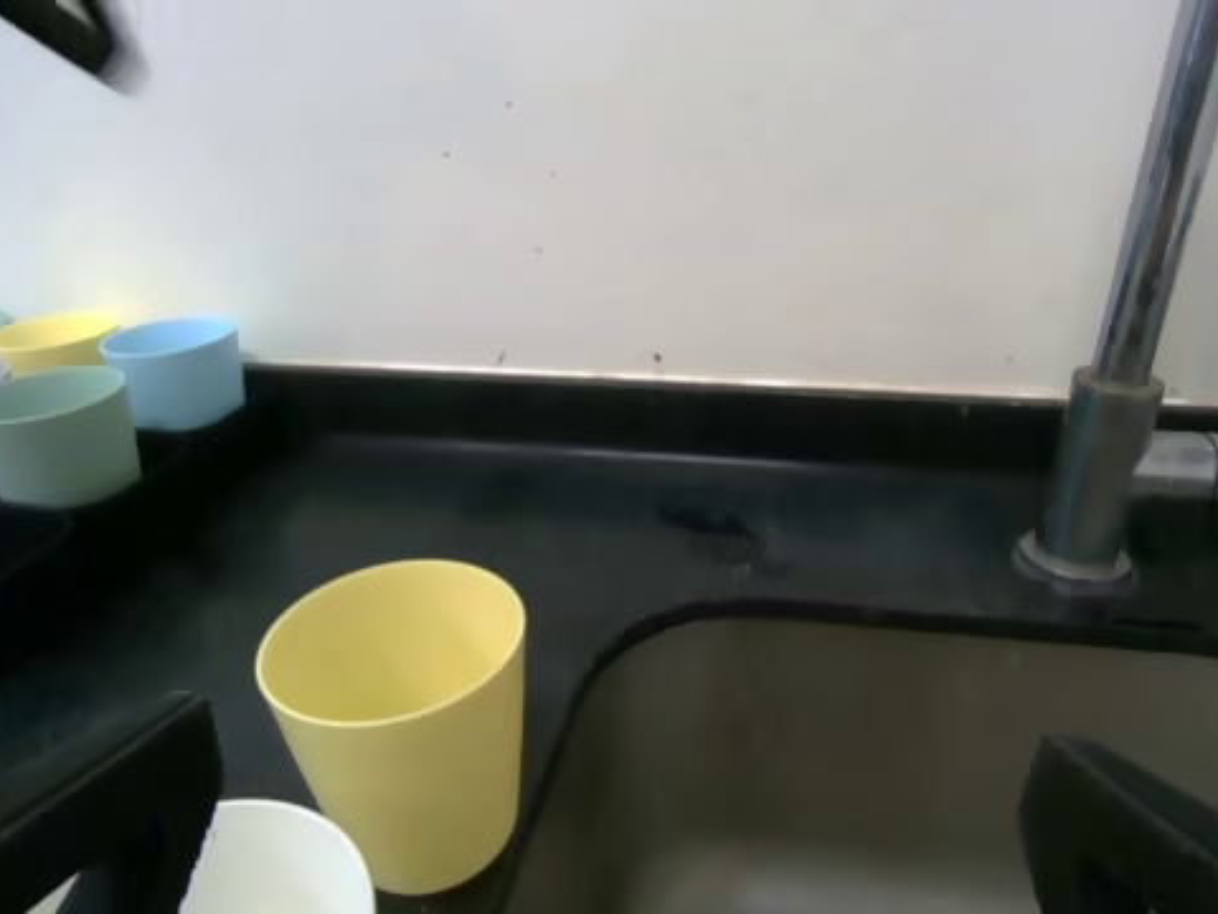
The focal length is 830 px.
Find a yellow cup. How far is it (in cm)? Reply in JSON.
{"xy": [389, 656], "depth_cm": 28.1}
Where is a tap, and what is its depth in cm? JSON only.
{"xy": [1122, 460], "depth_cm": 36.7}
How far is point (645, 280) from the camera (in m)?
0.495
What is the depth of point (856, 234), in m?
0.461
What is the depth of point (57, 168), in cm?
53.4
